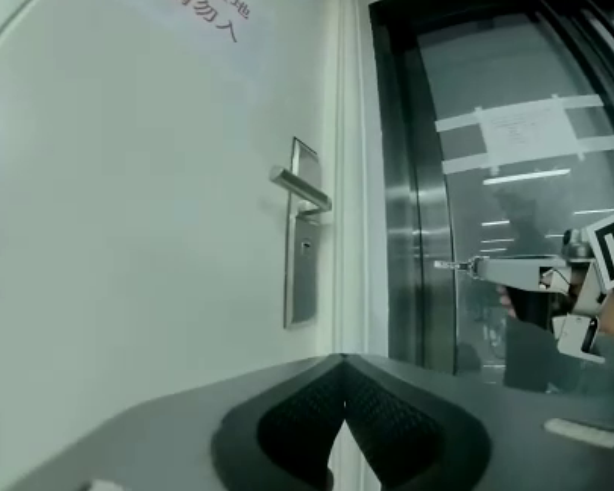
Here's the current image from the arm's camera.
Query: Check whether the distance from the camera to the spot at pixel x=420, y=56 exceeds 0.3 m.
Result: Yes.
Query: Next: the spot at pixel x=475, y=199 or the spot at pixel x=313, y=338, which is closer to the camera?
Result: The spot at pixel x=313, y=338.
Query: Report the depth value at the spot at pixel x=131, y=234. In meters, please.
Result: 0.196 m.
